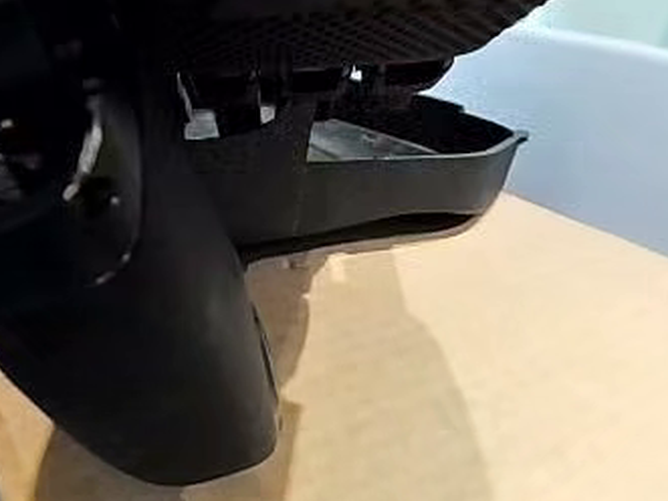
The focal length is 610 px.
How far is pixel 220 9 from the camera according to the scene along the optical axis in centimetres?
5.8

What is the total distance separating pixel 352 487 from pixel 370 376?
0.027 m

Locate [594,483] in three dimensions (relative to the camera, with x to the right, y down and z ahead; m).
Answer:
(0.043, 0.040, 0.107)

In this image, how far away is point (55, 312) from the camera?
0.056 metres

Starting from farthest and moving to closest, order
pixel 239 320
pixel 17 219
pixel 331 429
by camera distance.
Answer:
pixel 331 429, pixel 239 320, pixel 17 219

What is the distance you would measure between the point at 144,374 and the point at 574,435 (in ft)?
0.270

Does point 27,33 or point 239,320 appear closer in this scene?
point 27,33

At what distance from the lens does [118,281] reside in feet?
0.190

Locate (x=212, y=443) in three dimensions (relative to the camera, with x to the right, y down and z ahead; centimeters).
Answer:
(-1.5, 2.4, 7.3)

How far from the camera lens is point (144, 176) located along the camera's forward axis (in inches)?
2.33

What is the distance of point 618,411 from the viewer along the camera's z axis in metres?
0.121

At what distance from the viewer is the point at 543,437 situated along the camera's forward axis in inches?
4.37

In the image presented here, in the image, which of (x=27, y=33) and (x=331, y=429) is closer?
(x=27, y=33)

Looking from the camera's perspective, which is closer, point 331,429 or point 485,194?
point 331,429

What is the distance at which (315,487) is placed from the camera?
92 mm

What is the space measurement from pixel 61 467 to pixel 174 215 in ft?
0.158

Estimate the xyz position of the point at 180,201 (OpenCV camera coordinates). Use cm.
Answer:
(-1.7, -0.5, 6.4)

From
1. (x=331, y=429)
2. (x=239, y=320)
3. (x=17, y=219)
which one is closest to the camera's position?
(x=17, y=219)

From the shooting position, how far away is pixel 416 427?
10.7cm

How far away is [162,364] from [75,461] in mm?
34

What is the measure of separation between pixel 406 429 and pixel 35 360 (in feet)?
0.218

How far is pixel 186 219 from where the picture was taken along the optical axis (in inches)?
2.56

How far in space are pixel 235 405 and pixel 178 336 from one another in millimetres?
14
